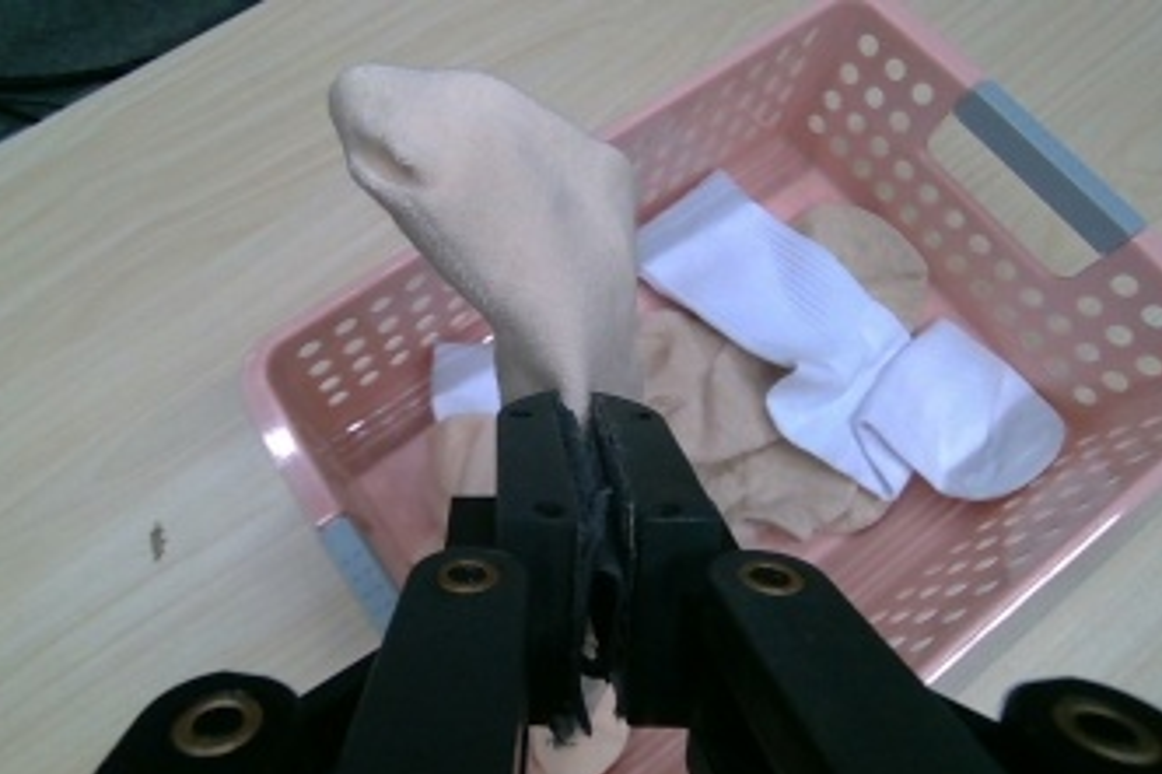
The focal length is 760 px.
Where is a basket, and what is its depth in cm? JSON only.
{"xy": [820, 110], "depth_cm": 34.8}
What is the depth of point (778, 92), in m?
0.338
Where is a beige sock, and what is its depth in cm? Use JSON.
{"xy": [505, 190], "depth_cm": 12.0}
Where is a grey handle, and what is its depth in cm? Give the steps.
Position in the image: (999, 120)
Endpoints: (970, 94), (1126, 240)
Size in the image = √((1126 - 970)² + (240 - 94)²) = 214 px
Physical size ≈ 7.7 cm
Distance = focal length × physical size / size in the image = 760 × 7.7 / 214 = 27.3 cm
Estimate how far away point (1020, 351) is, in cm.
33.0
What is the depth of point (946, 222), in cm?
32.6
